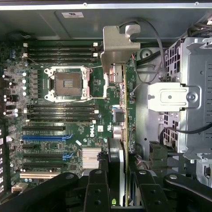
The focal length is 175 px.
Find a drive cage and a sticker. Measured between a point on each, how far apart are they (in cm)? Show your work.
Drive cage: pixel (205, 88), depth ~ 28.5 cm
Sticker: pixel (72, 14), depth ~ 25.5 cm
Difference across the image ~ 23.8 cm
Depth difference = 28.5 - 25.5 = 3.0 cm
Distance = sqrt(difference across the image**2 + depth difference**2) = sqrt(23.8**2 + 3.0**2) = 24.0 cm
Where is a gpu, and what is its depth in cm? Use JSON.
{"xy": [117, 155], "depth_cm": 13.6}
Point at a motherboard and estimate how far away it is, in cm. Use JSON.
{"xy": [55, 115], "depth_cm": 37.2}
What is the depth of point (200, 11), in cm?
23.2
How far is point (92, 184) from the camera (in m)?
0.091
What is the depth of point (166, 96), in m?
0.287
